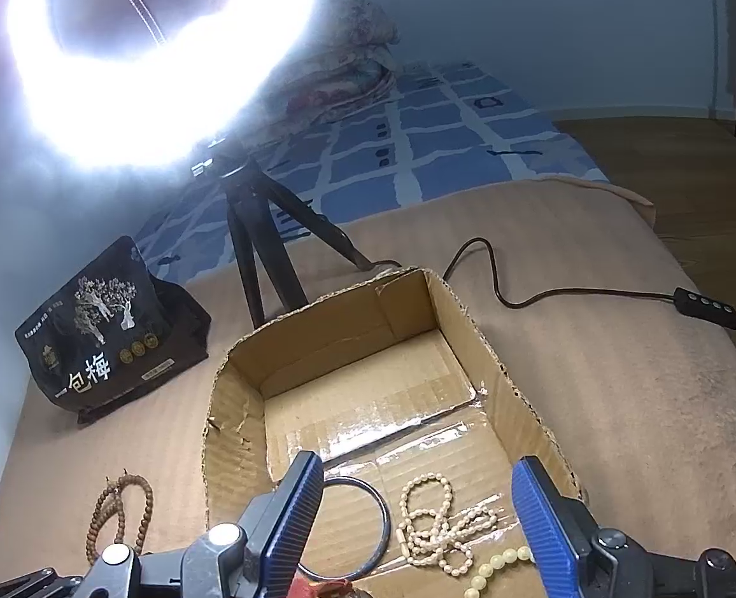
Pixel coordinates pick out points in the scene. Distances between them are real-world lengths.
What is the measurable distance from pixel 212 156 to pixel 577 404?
300 millimetres

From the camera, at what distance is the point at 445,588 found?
160mm

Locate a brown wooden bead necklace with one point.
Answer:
[115,507]

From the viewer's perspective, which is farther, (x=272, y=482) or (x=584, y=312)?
(x=584, y=312)

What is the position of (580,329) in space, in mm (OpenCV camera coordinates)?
(156, 19, 258)

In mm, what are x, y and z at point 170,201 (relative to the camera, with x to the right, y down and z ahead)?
(-565, -293, 995)

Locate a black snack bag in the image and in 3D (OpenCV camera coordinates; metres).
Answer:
(111,334), at (-0.274, 0.027, 0.351)

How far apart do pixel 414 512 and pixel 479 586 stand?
59mm

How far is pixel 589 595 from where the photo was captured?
0.050m

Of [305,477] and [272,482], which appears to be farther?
[272,482]

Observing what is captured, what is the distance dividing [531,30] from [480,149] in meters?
1.071

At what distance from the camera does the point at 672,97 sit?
1159 mm

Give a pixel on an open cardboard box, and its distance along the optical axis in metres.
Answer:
[232,411], 0.259 metres

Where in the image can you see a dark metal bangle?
(375, 525)

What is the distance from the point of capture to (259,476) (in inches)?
9.46

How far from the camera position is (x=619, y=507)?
0.526 feet

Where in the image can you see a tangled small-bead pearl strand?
(442,528)

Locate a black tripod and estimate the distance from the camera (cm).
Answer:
[273,256], 28.4 cm

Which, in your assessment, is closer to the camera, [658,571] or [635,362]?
[658,571]

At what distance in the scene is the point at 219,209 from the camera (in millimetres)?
729

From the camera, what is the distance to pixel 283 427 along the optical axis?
0.276 meters

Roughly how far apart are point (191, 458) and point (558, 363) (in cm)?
30.4

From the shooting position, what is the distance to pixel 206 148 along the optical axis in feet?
0.826
